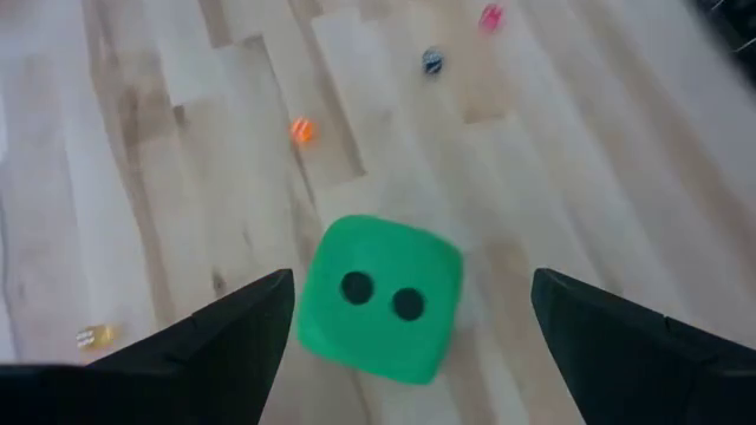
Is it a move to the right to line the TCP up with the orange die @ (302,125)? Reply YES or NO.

NO

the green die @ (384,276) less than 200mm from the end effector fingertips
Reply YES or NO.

YES

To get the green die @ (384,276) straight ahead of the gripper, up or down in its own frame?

Down.

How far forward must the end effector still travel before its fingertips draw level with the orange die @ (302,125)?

8.2in.

